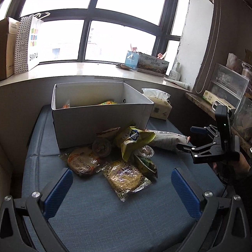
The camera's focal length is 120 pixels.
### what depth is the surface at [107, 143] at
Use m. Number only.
0.294

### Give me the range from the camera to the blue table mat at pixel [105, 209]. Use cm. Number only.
19.0

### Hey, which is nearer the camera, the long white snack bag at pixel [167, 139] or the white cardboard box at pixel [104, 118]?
white cardboard box

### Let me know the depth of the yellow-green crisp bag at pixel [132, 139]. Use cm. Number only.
28.0

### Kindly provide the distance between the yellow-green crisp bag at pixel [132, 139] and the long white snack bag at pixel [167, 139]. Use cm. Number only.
13.6

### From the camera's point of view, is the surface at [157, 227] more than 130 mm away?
Yes.

